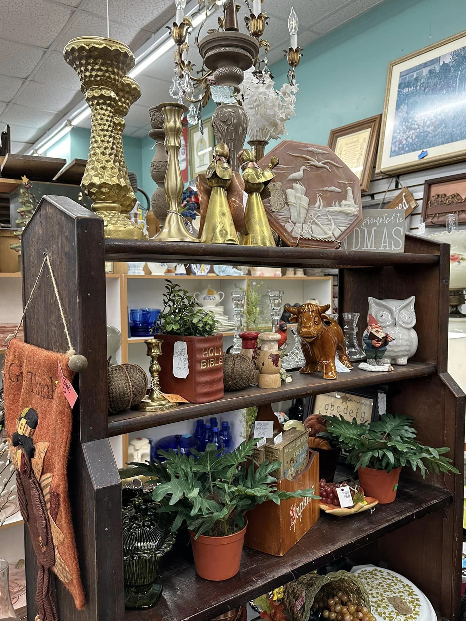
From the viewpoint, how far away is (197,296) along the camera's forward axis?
10.9 ft

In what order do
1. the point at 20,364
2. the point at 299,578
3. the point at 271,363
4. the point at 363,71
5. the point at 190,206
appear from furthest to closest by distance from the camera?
the point at 363,71 > the point at 190,206 > the point at 299,578 > the point at 271,363 > the point at 20,364

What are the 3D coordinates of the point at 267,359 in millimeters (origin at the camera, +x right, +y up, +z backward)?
(86, -123, -1152)

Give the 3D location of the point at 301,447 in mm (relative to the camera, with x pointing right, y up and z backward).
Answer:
(185, -372, -1248)

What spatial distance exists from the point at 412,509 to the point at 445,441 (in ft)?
0.83

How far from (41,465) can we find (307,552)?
0.67 m

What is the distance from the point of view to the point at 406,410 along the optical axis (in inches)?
62.0

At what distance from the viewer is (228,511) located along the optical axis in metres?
0.97

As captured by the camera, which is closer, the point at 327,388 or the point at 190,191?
the point at 327,388

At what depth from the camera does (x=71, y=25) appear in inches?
126

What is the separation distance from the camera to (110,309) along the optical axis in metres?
2.69

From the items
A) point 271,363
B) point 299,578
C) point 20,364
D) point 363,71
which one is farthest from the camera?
point 363,71

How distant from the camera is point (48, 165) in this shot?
84.0 inches

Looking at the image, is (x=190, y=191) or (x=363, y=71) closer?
(x=190, y=191)

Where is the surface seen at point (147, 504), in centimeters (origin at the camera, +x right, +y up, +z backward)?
(-20, -45, -107)

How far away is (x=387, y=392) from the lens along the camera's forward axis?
1615 mm

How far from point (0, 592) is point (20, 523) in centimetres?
120

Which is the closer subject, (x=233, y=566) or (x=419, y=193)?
(x=233, y=566)

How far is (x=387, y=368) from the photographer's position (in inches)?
52.9

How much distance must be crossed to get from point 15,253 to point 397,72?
7.94 ft

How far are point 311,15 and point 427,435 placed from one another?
287 centimetres

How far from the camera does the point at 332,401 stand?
1.79m

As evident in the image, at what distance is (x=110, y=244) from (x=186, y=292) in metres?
0.28
